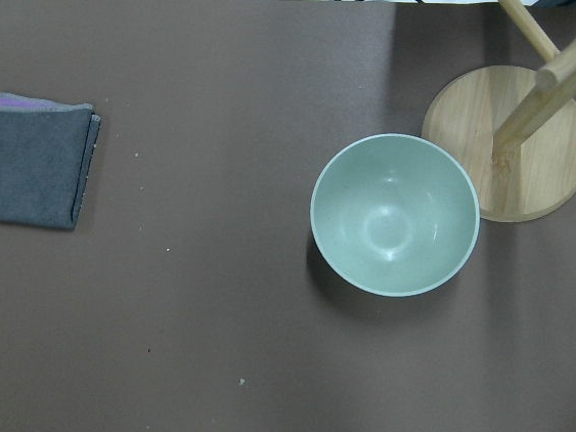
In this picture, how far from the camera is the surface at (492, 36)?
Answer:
approx. 461 millimeters
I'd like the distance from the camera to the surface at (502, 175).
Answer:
approx. 420 millimeters
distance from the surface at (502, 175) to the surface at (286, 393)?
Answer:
approx. 272 millimeters
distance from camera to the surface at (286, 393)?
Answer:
approx. 412 millimeters
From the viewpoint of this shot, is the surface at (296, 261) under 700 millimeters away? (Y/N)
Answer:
Y
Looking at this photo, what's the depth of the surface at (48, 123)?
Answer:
approx. 481 millimeters
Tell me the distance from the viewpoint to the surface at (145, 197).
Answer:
approx. 464 millimeters
